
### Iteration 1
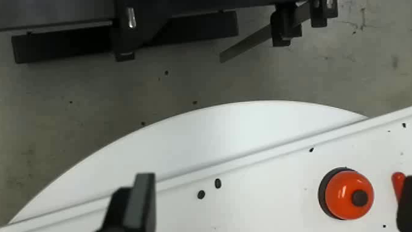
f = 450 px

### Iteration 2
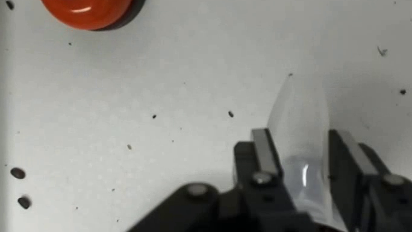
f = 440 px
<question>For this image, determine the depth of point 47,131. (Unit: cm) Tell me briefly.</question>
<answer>Measured from the camera, point 47,131 is 34.8 centimeters away.</answer>
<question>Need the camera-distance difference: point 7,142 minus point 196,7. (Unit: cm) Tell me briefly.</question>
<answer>Relative to point 196,7, point 7,142 is further back by 7.2 centimeters.</answer>
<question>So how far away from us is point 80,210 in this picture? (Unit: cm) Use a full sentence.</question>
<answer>The estimated depth of point 80,210 from the camera is 36.2 centimeters.</answer>
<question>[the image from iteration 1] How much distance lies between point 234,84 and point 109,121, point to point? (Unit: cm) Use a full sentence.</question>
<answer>The actual distance between point 234,84 and point 109,121 is close to 41.3 centimeters.</answer>
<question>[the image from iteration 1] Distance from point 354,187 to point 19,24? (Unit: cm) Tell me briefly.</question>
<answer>From point 19,24 to point 354,187 it is 44.4 centimeters.</answer>
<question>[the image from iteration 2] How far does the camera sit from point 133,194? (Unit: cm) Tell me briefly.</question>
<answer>The camera sees point 133,194 at a depth of 34.4 centimeters.</answer>
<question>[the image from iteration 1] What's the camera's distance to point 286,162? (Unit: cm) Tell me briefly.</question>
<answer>In camera coordinates, point 286,162 has a depth of 59.5 centimeters.</answer>
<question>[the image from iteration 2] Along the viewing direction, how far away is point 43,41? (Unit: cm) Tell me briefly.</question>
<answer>Point 43,41 appears at a camera distance of 32.6 centimeters.</answer>
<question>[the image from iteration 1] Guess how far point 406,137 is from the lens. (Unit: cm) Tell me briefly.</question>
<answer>The distance between the lens and point 406,137 is 65.0 centimeters.</answer>
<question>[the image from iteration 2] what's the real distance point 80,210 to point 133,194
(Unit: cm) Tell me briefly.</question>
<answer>The Euclidean distance from point 80,210 to point 133,194 measures 5.2 centimeters.</answer>
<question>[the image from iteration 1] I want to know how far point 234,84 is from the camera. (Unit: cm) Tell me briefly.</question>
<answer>The picture puts point 234,84 at a depth of 144.0 centimeters.</answer>
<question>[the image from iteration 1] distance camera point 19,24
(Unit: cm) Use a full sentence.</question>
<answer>Seen from the camera, point 19,24 lies at a depth of 42.1 centimeters.</answer>
